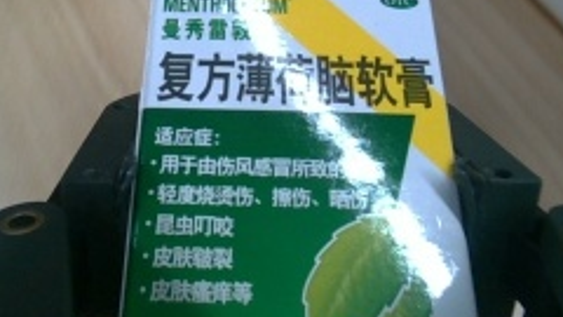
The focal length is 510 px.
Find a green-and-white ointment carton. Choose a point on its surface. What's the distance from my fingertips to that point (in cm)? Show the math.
Where the fingertips would meet: pixel (269, 130), depth ~ 11.2 cm
Green-and-white ointment carton: pixel (301, 280), depth ~ 6.8 cm
Forward = object depth - fingertip depth = 6.8 - 11.2 = -4.4 cm
Right of the fingertips ~ 0.1 cm
Down from the fingertips ~ 1.7 cm
Total distance = sqrt(forward**2 + right**2 + down**2) = sqrt((-4.4)**2 + 0.1**2 + 1.7**2) = 4.7 cm
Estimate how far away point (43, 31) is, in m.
0.17
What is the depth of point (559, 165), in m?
0.14
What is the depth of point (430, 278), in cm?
6.7
